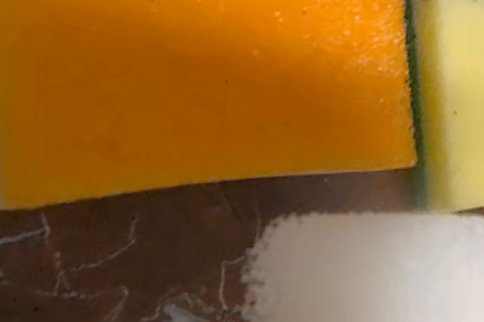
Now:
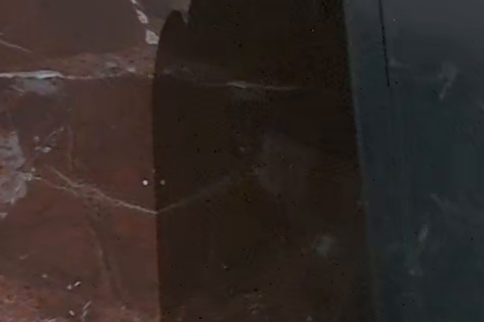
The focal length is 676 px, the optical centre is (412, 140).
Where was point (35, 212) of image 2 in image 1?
out of view
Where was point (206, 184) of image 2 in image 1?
out of view
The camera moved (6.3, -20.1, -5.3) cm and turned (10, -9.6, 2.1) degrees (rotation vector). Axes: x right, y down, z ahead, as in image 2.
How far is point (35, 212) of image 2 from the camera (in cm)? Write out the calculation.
Match in image 1: out of view, so can't triangulate
Depth by eye: about 26.4 cm
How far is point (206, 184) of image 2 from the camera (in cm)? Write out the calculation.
Match in image 1: out of view, so can't triangulate
Depth by eye: about 30.1 cm
